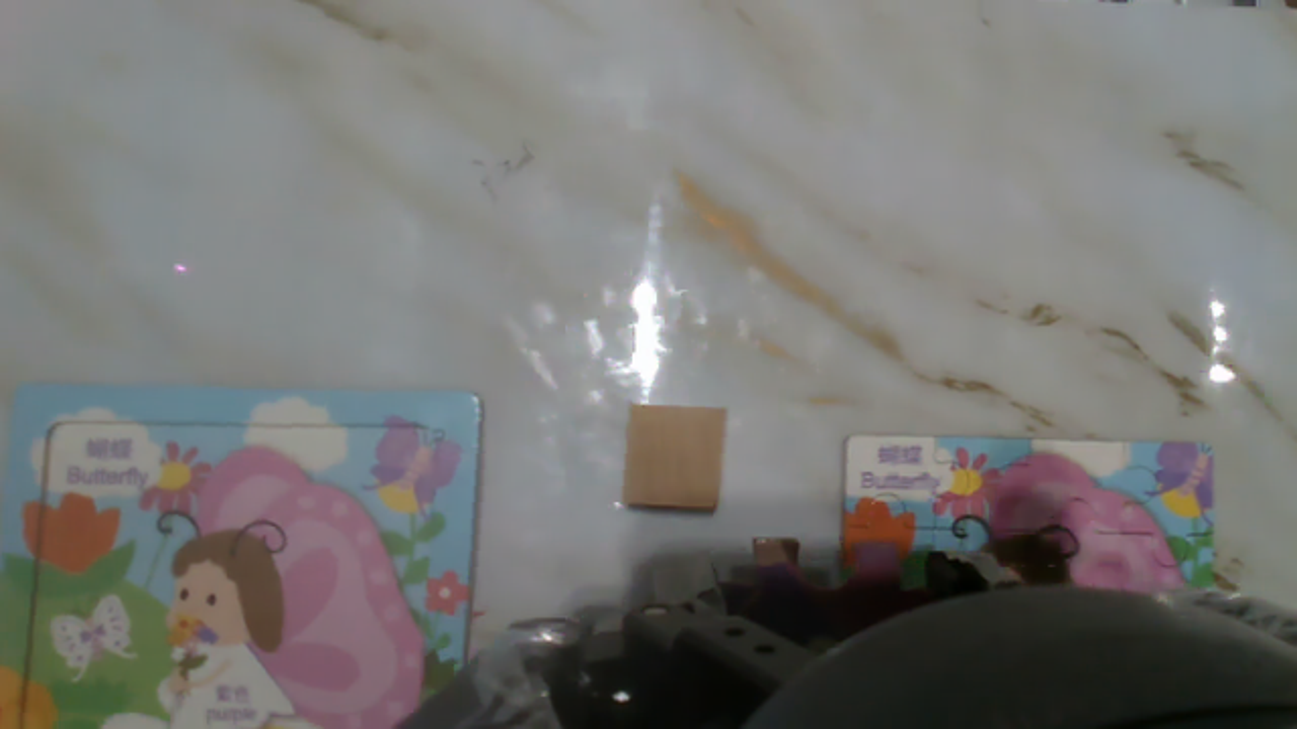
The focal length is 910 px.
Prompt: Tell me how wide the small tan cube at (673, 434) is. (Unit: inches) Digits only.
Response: 1.1

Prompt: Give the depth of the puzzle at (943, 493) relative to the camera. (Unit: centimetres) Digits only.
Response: 29.9

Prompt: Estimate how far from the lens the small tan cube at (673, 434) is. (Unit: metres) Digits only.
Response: 0.271

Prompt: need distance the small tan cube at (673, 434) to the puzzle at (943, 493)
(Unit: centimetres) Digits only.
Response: 9.5

